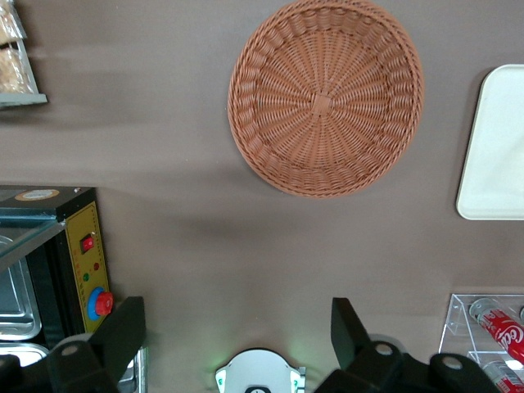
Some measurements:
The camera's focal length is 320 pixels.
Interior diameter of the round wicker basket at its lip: 27.5 cm
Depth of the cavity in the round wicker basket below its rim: 4.8 cm
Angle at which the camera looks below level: 72 deg
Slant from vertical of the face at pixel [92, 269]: 2 deg
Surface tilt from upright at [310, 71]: 89 deg
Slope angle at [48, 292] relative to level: 12 deg
